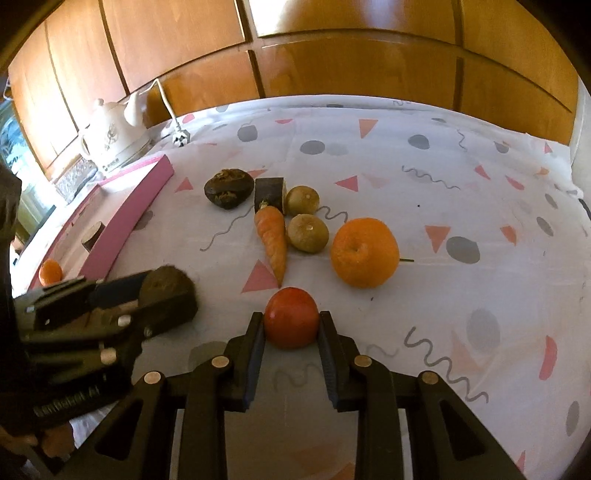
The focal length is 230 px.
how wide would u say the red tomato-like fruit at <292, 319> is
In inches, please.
roughly 1.1 in

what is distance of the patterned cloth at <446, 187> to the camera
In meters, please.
Its depth is about 0.182 m.

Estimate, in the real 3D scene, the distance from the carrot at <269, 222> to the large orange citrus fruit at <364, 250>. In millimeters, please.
Close to 68 mm.

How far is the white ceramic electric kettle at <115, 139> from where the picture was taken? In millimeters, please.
Around 320 mm.

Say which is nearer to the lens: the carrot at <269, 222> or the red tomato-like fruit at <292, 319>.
The red tomato-like fruit, by the look of it.

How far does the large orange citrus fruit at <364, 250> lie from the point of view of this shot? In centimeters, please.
Somewhere near 11.6 cm.

